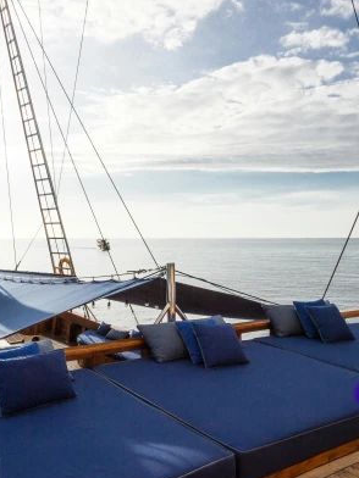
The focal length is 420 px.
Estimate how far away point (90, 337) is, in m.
4.508
